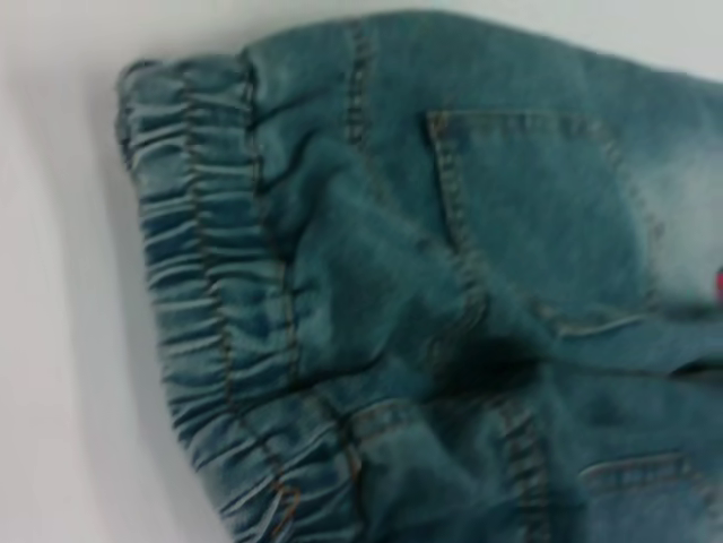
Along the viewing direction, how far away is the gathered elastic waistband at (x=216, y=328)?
roughly 8.8 inches
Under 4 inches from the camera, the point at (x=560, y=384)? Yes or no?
no
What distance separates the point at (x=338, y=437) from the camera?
roughly 8.9 inches
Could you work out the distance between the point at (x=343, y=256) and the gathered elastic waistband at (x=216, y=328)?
roughly 2.1 inches
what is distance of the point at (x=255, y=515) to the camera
roughly 8.4 inches
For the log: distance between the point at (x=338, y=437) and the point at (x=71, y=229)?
roughly 4.3 inches
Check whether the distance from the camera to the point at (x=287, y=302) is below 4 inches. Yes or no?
no
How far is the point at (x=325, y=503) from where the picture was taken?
roughly 8.7 inches
